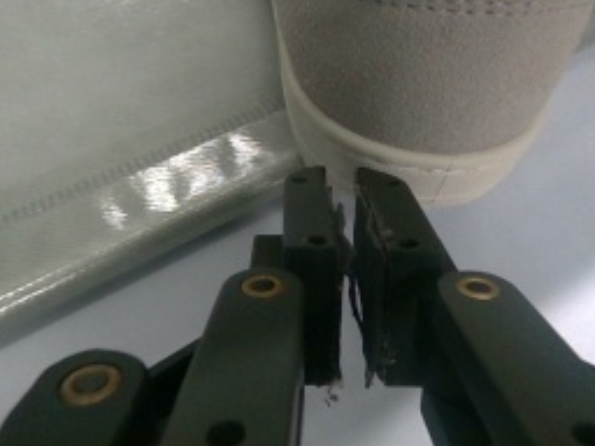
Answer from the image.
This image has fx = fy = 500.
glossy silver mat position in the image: (29, 114)
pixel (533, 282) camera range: 13.3 centimeters
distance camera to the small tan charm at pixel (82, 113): No small tan charm in view
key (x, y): Not in frame
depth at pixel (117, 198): 12.7 centimeters
